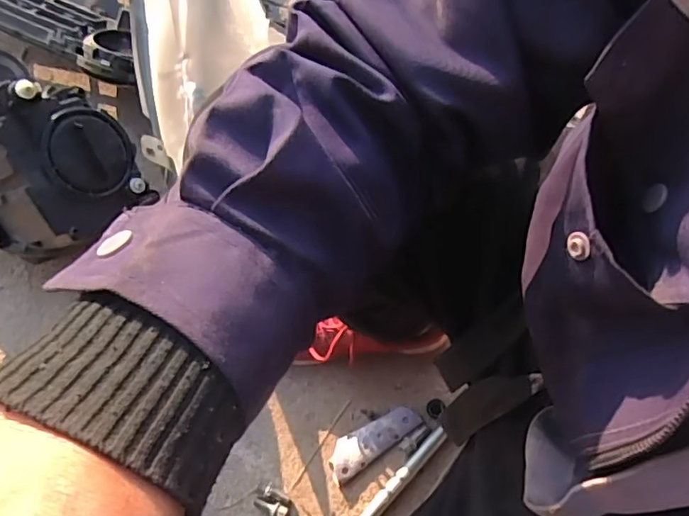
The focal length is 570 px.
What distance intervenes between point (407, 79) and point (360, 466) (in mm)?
640

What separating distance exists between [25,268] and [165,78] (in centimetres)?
35.8

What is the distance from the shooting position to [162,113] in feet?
2.690

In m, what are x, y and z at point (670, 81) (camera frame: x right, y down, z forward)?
(0.126, -0.068, 0.218)

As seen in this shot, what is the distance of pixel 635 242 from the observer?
9.89 inches

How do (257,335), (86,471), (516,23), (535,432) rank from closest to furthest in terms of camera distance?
(86,471), (257,335), (516,23), (535,432)

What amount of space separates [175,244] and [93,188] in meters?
0.611

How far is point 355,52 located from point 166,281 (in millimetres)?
139

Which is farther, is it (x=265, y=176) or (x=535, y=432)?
(x=535, y=432)

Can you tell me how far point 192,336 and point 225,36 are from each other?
2.758 ft

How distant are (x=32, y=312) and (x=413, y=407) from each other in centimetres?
58.5

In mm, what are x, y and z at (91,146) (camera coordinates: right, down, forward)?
(-322, -142, 720)

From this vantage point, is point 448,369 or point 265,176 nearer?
point 265,176

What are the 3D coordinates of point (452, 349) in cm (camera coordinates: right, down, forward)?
(8.8, 7.5, 46.2)

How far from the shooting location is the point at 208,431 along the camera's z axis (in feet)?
0.538

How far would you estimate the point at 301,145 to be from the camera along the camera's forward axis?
21.3 cm

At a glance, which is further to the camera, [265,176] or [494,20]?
[494,20]

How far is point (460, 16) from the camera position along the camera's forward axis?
0.775ft

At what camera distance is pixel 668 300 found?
0.218m

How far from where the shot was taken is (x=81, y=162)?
0.715m

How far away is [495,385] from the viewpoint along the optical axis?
1.398ft

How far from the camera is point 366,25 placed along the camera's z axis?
254mm

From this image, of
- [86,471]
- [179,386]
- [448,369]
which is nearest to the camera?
[86,471]
